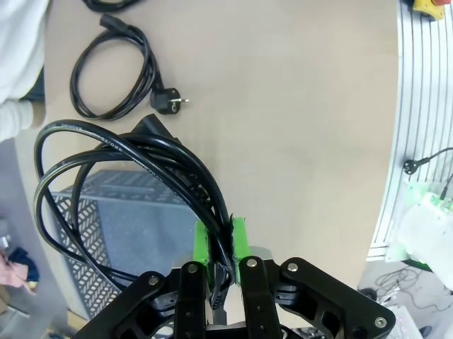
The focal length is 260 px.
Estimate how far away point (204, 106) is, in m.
0.362
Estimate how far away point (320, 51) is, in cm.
32.4
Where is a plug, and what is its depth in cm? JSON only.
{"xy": [165, 100], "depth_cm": 33.3}
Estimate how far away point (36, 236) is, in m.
1.626
